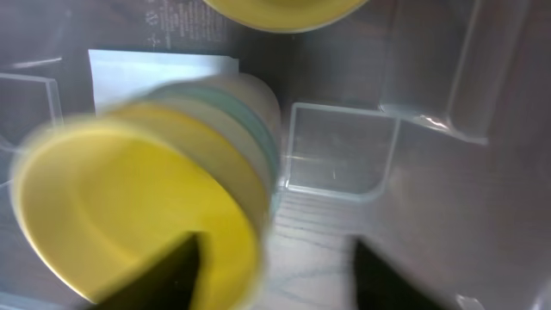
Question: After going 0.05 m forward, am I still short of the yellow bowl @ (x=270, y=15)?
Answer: yes

